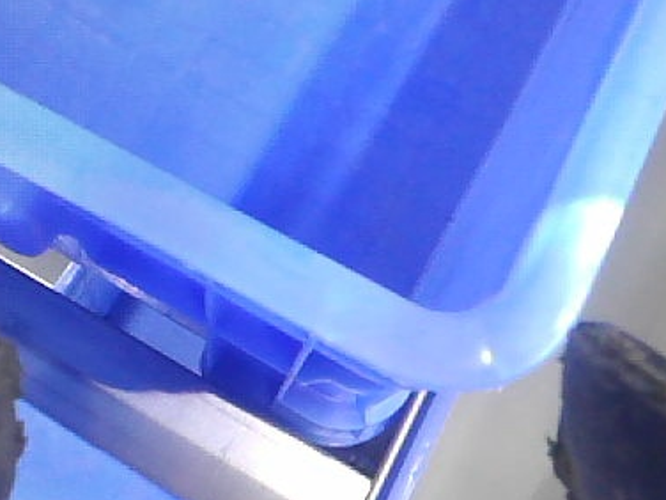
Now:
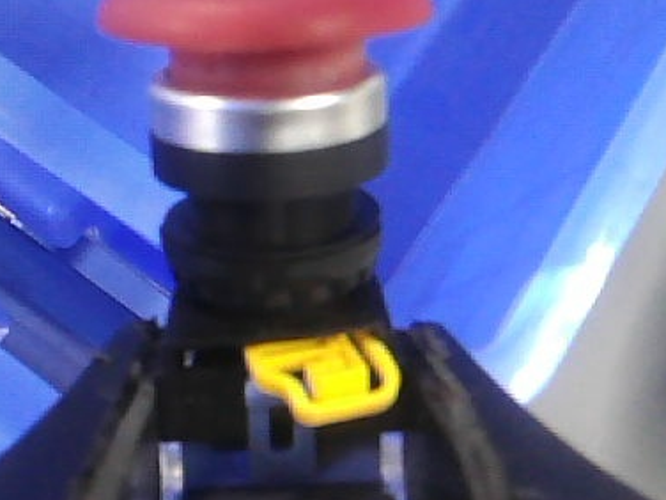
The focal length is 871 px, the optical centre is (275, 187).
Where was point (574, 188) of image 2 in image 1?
[579, 118]
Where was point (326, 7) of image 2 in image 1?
moved
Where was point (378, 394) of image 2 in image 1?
moved
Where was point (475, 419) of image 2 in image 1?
on the gripper
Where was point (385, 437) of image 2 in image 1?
moved
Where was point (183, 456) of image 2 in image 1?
moved
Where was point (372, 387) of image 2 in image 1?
moved
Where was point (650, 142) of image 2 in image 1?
[657, 55]
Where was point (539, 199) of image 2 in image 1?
[547, 145]
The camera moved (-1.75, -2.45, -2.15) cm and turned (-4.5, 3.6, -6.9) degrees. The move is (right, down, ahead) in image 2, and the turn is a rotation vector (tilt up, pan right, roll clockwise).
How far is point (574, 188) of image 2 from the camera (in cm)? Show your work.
In image 1: (579, 118)
Lens distortion: small
With the camera's turn undone = (579, 118) rotated by (4.5, -3.6, 6.9) degrees = (531, 84)
Shift in y = 84 - 188 = -104 px
Pixels from centre = 84 - 187 = -103 px
Depth = (focal length × move down - pixels from centre × move ahead) / shift = (871 × (-2.45) - (-103) × (-2.15)) / (-104) = (-2133.95 - 221.45) / (-104) = -2355.4 / (-104) = 22.6 cm
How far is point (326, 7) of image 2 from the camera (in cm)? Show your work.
In image 1: it moved, so can't triangulate
Estimated depth ≈ 9.8 cm
